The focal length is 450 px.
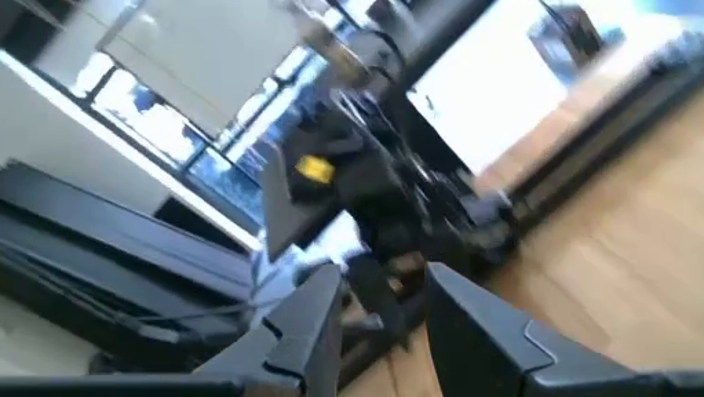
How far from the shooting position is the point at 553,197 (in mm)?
548

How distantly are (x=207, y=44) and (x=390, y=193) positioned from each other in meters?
2.86

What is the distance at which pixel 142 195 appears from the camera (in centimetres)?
332.4

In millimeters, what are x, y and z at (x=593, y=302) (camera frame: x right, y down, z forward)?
(236, 102, 436)

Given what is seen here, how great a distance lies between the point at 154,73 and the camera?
9.628ft

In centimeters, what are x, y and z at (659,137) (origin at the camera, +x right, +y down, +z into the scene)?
(34.3, -6.8, 50.2)

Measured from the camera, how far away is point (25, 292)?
47.3cm

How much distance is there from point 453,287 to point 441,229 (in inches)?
10.37

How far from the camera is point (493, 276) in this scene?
55.0 cm

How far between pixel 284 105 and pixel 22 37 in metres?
1.82

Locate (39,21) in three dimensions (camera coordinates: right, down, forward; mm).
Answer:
(-2081, -1176, 2913)

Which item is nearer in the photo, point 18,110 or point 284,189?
point 284,189

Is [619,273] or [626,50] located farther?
[626,50]

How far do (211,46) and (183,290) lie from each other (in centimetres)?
157.3

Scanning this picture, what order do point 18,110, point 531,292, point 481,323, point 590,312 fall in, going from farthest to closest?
point 18,110 > point 531,292 > point 590,312 > point 481,323

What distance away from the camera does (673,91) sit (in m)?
0.51

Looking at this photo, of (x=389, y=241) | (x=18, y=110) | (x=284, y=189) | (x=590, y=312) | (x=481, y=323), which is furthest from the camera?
(x=18, y=110)

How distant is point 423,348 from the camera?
0.56m

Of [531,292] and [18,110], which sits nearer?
[531,292]

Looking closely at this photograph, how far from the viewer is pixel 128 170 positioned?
10.737ft

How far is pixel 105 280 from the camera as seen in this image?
8.310 ft

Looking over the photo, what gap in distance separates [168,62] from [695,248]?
306.8cm

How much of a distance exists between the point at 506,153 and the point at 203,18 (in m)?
2.65
